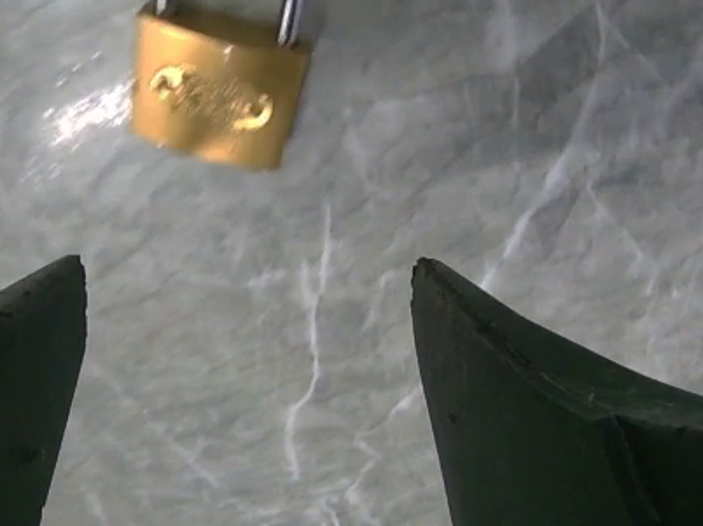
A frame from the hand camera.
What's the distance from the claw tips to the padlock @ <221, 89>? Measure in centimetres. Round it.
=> 4 centimetres
